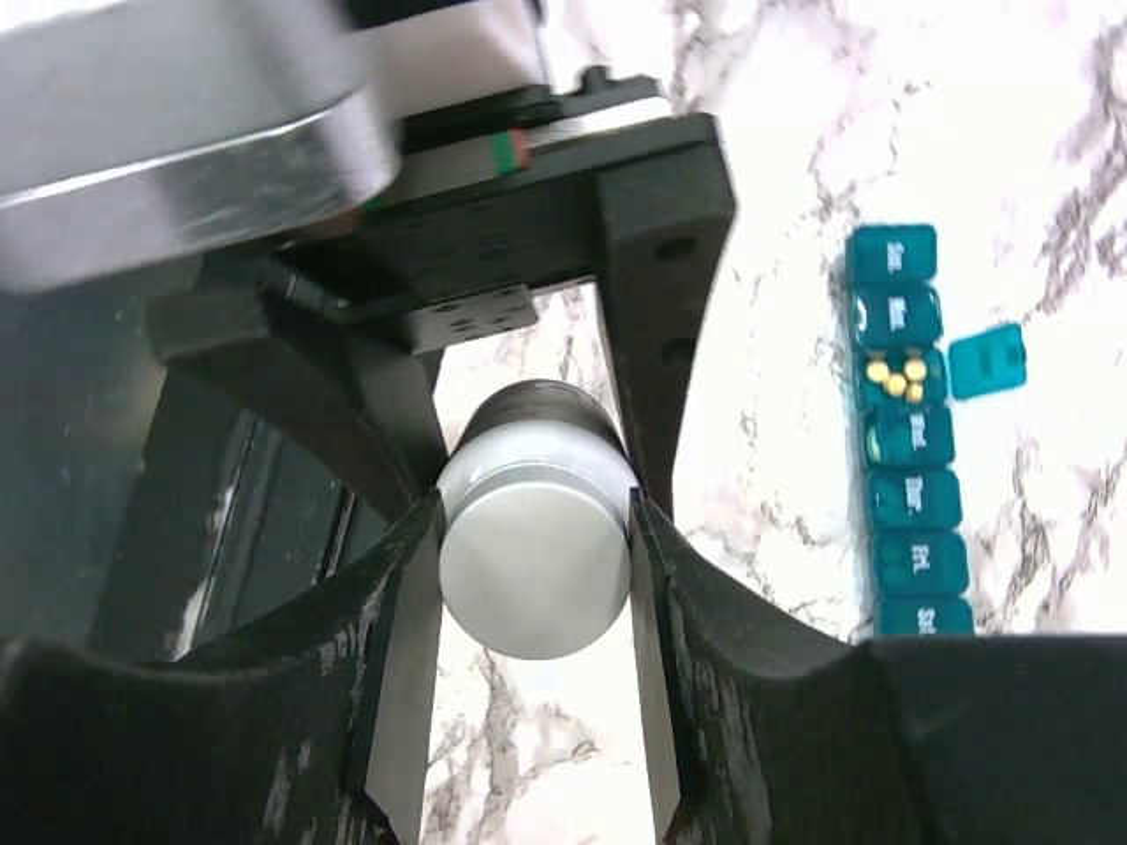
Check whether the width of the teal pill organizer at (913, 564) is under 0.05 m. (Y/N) Y.
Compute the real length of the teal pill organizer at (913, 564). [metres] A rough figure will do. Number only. 0.04
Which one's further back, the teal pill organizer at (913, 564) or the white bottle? teal pill organizer
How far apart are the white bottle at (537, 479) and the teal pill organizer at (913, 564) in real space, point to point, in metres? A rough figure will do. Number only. 0.24
